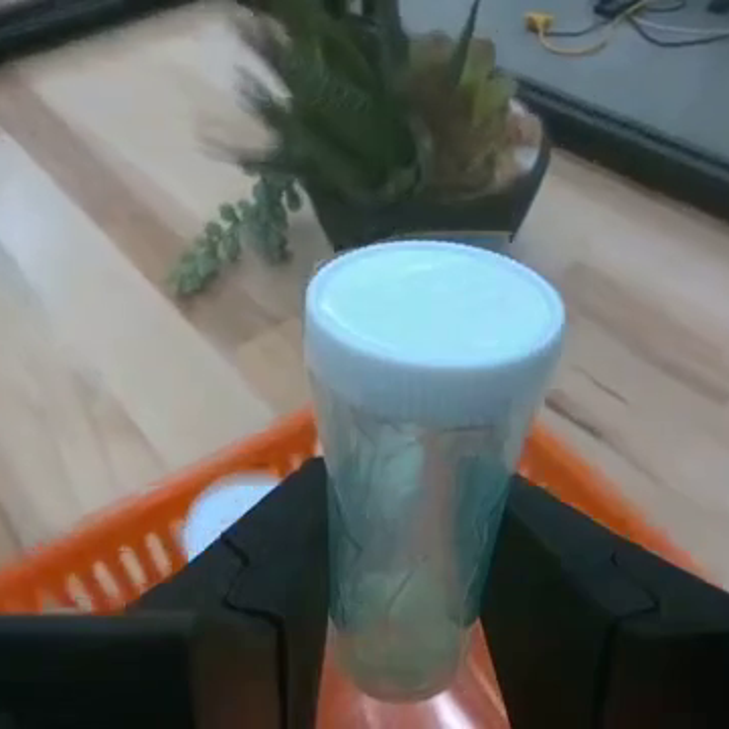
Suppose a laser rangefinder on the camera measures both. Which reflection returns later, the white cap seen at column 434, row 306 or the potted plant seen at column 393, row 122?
the potted plant
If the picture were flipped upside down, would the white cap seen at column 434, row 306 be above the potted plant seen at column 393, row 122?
yes
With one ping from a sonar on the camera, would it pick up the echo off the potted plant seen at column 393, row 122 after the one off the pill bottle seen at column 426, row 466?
yes
